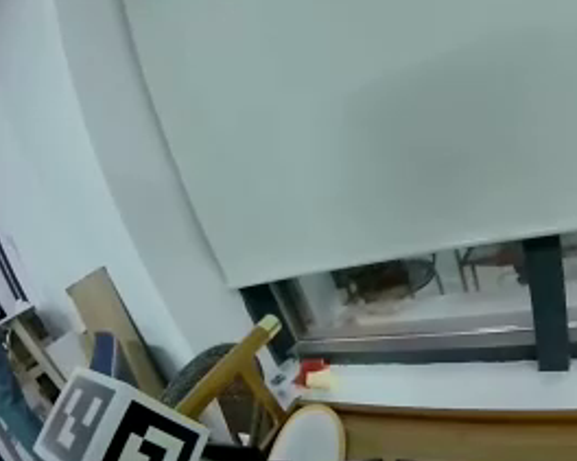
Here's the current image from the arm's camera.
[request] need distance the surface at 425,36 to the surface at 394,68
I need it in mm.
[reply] 80 millimeters.
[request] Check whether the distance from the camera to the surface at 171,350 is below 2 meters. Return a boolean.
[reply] True
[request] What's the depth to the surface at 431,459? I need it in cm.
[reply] 26.9 centimeters.
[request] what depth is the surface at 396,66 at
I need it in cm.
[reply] 57.5 centimeters.
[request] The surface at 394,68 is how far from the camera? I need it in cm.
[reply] 57.9 centimeters.
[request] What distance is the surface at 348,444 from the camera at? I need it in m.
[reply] 0.348 meters.
